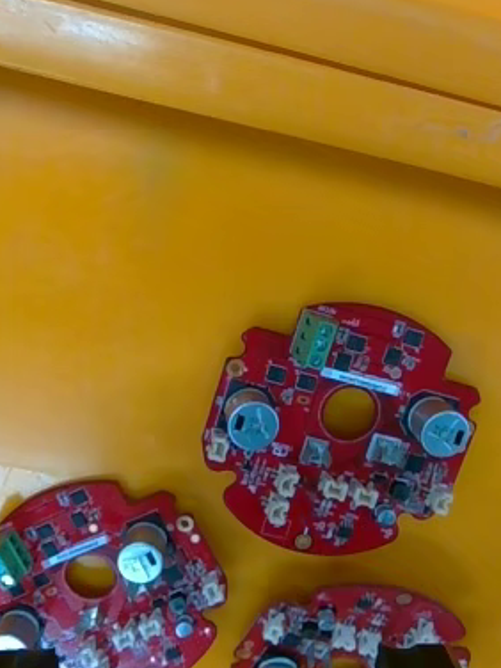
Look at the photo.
farthest of pixel <125, 628> and pixel <153, 23>: Pixel <125, 628>
nearer to lens (pixel <246, 71> / pixel <432, 453>): Pixel <246, 71>
pixel <350, 66> range from camera: 143 millimeters
pixel <80, 626> depth from viewpoint: 262 millimeters
camera depth of pixel <441, 334>: 238 millimeters
3D distance between pixel <153, 23> and pixel <432, 453>: 156 millimeters
